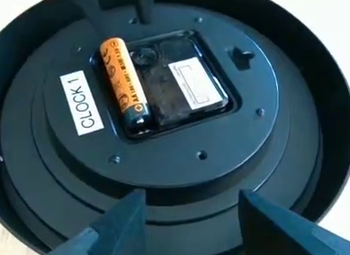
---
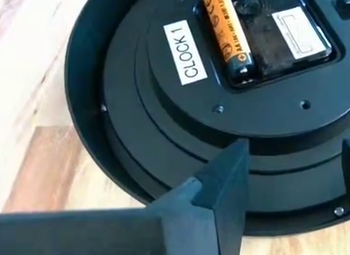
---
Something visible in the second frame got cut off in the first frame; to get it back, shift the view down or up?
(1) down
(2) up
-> 1
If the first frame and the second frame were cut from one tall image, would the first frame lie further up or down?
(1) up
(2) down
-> 1
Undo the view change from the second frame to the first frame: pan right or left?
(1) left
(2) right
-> 1
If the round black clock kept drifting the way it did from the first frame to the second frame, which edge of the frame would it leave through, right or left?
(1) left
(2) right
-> 2
